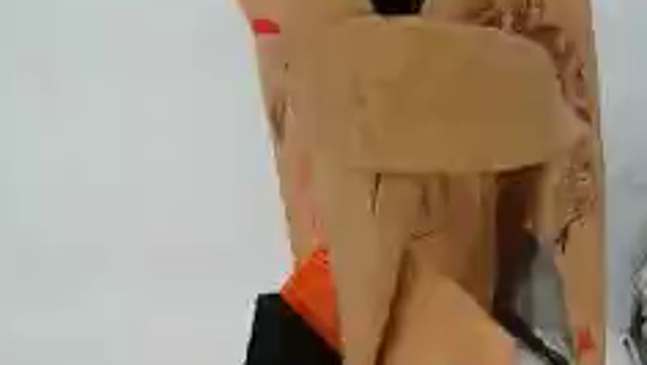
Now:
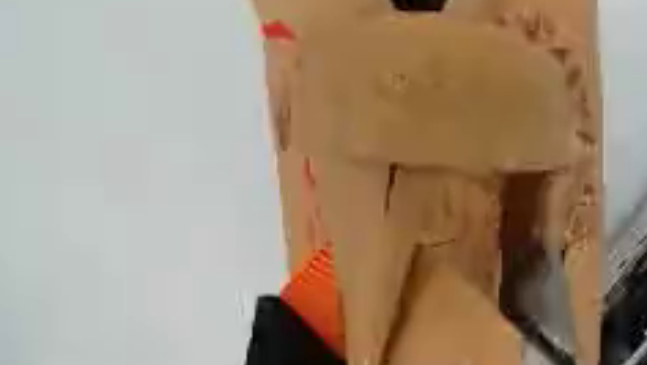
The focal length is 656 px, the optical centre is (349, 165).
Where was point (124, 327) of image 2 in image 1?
[61, 243]
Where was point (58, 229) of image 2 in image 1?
out of view
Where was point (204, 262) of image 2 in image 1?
[159, 161]
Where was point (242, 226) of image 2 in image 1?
[207, 115]
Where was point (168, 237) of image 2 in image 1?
[111, 128]
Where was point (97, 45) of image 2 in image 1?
out of view
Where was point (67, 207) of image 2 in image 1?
out of view
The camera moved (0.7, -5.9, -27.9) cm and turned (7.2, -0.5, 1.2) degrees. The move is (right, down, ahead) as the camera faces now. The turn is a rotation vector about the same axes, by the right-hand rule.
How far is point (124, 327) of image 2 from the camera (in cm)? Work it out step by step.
Match in image 1: (61, 243)
Lens distortion: small
Without the rotation = (61, 243) rotated by (-7.2, 0.5, -1.2) degrees = (64, 334)
Disparity in x = 64 - 124 = -60 px
Pixels from centre = 64 - 349 = -285 px
Depth = (focal length * move right - pixels from centre * move ahead) / disparity = (656 * 0.7 - (-285) * (-27.9)) / (-60) = (459.2 - 7951.5) / (-60) = -7492.3 / (-60) = 124.9 cm
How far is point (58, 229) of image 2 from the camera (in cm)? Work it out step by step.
Match in image 1: out of view, so can't triangulate
Depth ~ 120.1 cm
